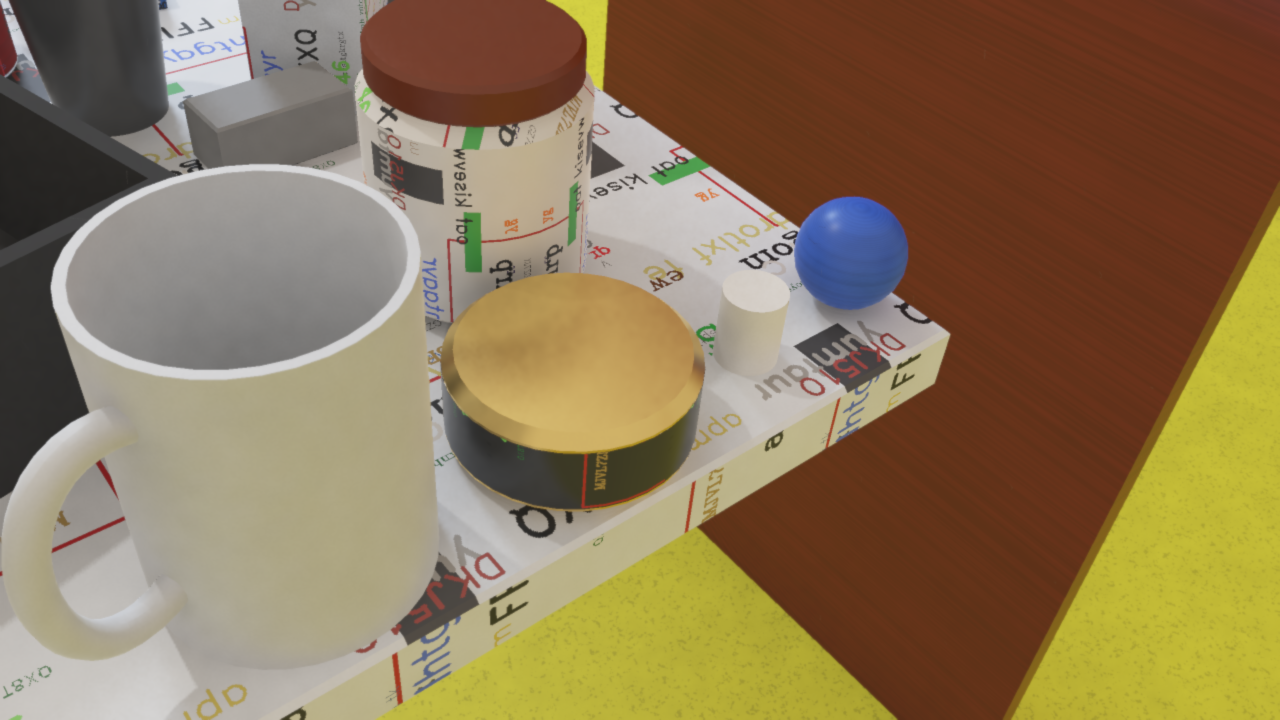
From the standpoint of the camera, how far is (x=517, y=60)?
38.0cm

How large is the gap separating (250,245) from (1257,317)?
1.473 meters

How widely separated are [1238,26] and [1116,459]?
0.274 metres

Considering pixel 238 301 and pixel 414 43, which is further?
pixel 414 43

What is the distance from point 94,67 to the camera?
484 mm

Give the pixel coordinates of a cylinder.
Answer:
[750, 322]

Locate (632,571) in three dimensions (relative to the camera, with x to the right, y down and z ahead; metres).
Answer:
(-0.007, 0.202, 1.121)

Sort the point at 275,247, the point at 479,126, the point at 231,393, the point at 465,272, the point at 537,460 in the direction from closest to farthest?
the point at 231,393 < the point at 275,247 < the point at 537,460 < the point at 479,126 < the point at 465,272

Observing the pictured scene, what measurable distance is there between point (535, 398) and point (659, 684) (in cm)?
73.0

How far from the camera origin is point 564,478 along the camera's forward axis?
0.354m

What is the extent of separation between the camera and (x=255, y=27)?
50.3 centimetres

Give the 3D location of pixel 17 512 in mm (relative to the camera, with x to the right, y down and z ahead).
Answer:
(-131, 32, 247)

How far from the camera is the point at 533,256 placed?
1.353ft

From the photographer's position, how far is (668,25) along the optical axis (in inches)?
35.59

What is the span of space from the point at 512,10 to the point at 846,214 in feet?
0.459

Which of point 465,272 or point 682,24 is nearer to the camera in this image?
point 465,272

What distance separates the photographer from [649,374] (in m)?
0.368

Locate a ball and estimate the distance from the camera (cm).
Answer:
[851, 253], 42.6 cm

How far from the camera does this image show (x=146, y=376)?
0.817ft
